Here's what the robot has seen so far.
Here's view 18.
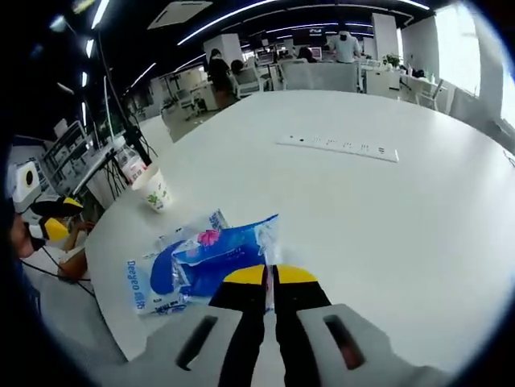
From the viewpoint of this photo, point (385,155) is 30.3 centimetres away.
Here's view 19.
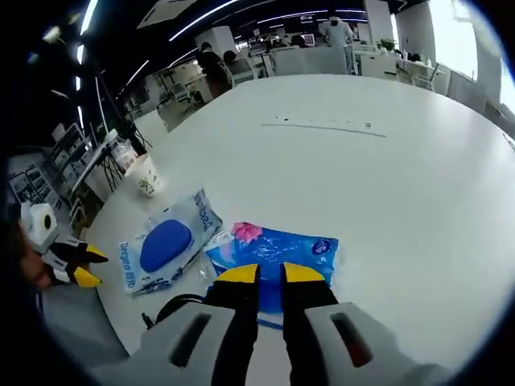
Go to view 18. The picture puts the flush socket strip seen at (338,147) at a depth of 35.3 centimetres.
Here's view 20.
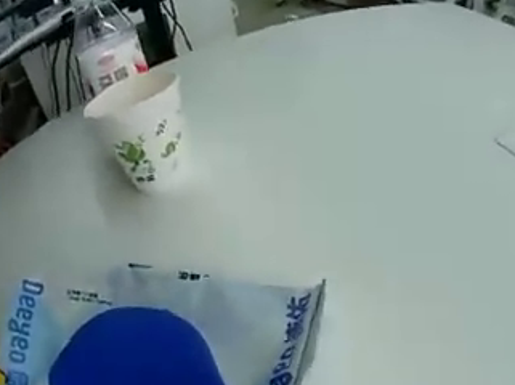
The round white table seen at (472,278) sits 16.8 centimetres from the camera.
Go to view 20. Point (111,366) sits 15.4 centimetres from the camera.
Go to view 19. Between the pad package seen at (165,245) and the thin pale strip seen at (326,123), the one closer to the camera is the pad package.
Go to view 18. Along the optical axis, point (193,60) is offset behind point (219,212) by 340.8 centimetres.
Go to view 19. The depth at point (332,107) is 40.1 centimetres.
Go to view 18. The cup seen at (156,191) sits 28.3 centimetres from the camera.
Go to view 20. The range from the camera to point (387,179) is 24.0 centimetres.
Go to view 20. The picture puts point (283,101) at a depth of 34.6 centimetres.
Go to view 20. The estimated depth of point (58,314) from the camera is 18.5 centimetres.
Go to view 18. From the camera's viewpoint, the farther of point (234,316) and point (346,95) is point (346,95).
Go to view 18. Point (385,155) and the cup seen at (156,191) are 48.4 centimetres apart.
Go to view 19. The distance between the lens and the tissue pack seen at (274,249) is 17.4 centimetres.
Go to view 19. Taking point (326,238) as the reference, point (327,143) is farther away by 12.6 centimetres.
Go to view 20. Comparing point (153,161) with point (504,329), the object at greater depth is point (153,161).
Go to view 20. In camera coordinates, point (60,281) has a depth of 21.7 centimetres.
